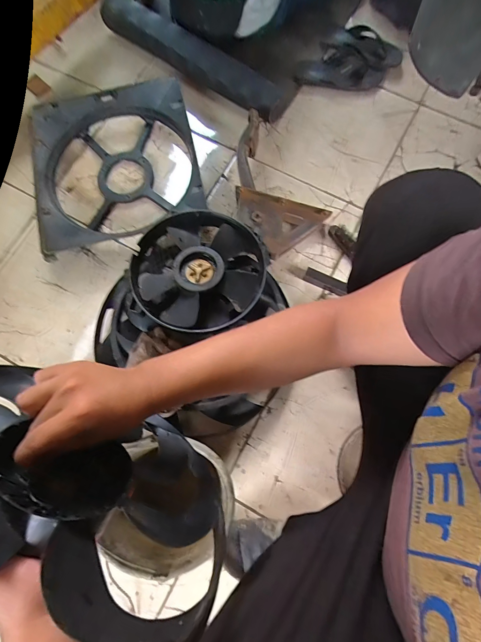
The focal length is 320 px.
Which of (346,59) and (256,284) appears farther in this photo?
(346,59)

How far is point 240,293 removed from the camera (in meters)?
0.726

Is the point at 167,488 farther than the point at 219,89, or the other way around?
the point at 219,89

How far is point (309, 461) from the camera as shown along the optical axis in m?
0.718

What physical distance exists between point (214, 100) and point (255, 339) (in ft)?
2.844

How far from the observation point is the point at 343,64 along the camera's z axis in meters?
0.826

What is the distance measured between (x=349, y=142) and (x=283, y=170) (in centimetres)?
19.9

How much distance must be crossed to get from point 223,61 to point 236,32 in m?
0.218

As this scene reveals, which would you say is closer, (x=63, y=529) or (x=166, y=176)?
(x=63, y=529)

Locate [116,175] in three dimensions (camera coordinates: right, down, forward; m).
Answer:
(-0.344, -0.404, 0.875)

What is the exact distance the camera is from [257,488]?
0.714 meters

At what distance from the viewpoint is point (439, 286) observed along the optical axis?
0.269m

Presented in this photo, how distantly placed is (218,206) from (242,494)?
0.724 metres

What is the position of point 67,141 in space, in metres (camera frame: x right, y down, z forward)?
(-0.471, -0.488, 0.856)

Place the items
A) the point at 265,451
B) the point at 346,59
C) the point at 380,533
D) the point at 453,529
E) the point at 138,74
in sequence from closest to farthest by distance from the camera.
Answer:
the point at 453,529 < the point at 380,533 < the point at 265,451 < the point at 346,59 < the point at 138,74

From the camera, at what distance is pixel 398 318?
0.305 m

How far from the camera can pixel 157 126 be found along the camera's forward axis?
2.881 ft

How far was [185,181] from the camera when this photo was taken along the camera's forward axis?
0.868 m

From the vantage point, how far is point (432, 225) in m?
0.373

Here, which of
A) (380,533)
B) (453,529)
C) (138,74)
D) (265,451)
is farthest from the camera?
(138,74)

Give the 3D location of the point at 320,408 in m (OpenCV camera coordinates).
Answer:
(0.188, 0.207, 0.743)

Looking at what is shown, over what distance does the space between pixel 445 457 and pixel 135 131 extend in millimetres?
1013

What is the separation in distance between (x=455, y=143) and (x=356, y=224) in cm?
32.5
